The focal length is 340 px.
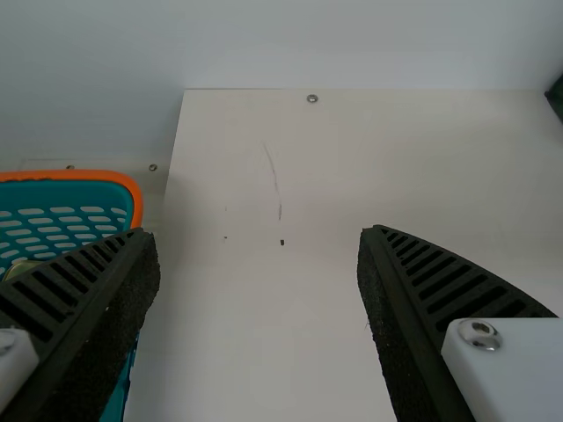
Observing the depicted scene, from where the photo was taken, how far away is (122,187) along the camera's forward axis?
12.68 inches

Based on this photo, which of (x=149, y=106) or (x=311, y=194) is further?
(x=149, y=106)

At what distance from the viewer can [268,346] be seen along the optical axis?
299mm

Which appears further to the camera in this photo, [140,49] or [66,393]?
[140,49]

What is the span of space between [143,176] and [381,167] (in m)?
0.379

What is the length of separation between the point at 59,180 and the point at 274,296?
0.240m

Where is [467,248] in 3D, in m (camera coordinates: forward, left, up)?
(0.347, -0.189, -0.043)

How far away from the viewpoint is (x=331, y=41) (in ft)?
1.315

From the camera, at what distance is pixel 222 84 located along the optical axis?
0.451m

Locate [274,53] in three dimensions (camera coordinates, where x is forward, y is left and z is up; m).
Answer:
(0.413, 0.009, 0.184)

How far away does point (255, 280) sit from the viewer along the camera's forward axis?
32.9cm

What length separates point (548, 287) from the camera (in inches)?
12.87

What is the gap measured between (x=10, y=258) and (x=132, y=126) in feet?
0.770

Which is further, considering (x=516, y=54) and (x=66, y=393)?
(x=516, y=54)

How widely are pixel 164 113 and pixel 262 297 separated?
1.032 ft

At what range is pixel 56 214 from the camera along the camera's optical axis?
0.377 metres

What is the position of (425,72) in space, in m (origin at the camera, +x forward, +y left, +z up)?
(0.437, -0.185, 0.171)

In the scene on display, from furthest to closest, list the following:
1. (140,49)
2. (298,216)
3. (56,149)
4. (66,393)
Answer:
1. (56,149)
2. (140,49)
3. (298,216)
4. (66,393)

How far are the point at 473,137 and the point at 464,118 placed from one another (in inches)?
1.25

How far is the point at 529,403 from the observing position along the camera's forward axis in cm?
5.3

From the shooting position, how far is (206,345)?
0.299 m

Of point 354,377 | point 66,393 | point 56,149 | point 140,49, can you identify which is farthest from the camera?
point 56,149

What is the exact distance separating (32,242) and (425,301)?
473 millimetres
